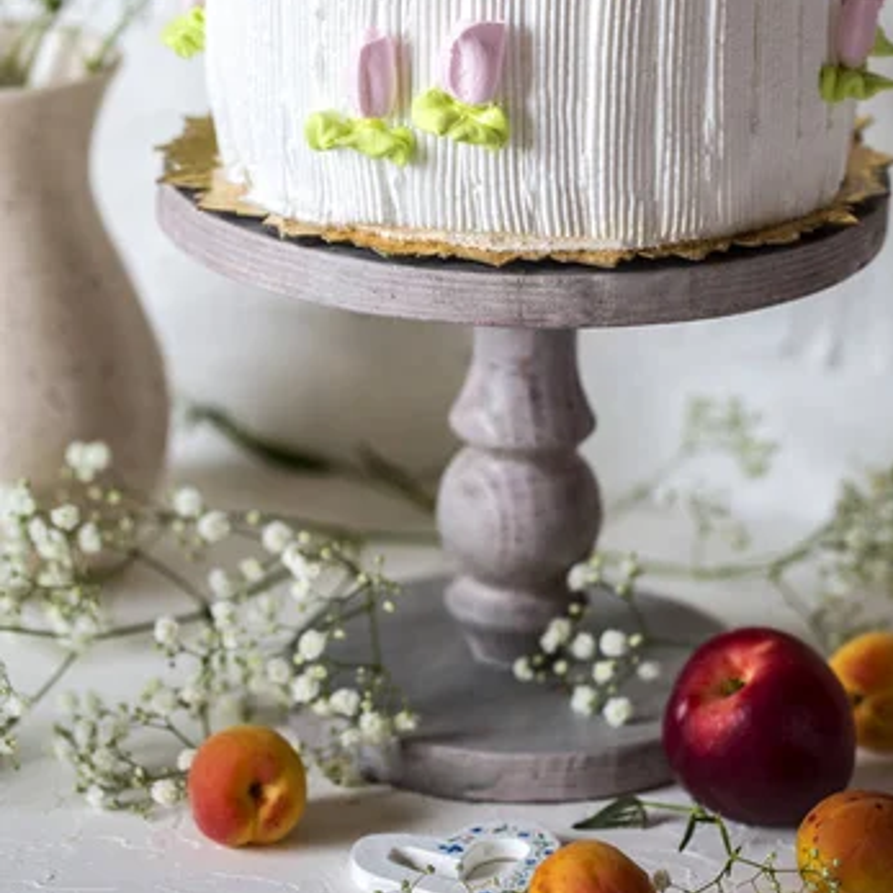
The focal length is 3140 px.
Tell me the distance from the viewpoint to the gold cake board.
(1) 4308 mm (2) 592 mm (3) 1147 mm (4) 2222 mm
(3)
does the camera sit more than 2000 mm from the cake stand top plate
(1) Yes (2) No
(2)
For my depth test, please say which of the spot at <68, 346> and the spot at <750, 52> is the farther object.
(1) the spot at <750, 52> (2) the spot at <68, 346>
(2)
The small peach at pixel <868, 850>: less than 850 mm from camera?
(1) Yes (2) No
(2)
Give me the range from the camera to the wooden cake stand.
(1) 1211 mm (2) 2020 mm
(1)
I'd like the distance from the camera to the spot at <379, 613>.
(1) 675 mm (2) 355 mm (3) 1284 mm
(3)
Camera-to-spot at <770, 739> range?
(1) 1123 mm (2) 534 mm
(1)
